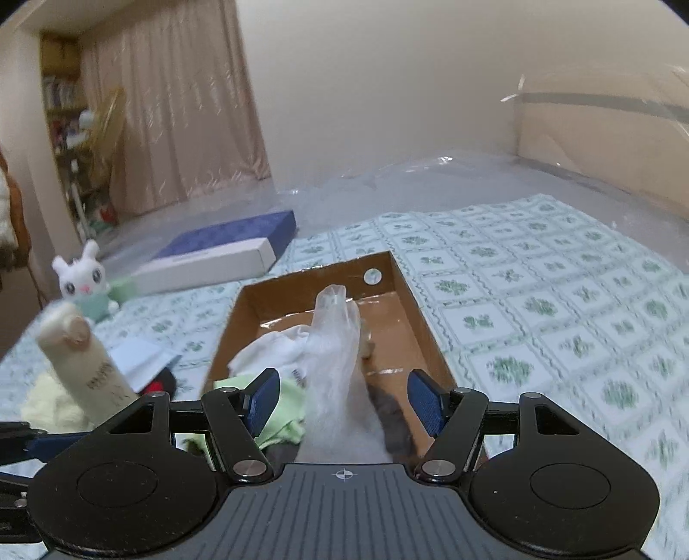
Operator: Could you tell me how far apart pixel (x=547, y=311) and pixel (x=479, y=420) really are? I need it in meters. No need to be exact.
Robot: They're about 0.37 m apart.
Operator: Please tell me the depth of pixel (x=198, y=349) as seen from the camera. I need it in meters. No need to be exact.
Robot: About 0.44 m.
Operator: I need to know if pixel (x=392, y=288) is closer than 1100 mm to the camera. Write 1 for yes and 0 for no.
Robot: 1
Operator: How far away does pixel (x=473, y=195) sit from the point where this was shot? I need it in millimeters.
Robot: Maybe 813 mm.
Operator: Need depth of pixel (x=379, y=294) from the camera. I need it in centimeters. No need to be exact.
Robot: The depth is 45 cm.
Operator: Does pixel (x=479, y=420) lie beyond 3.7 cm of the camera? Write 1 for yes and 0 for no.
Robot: 1
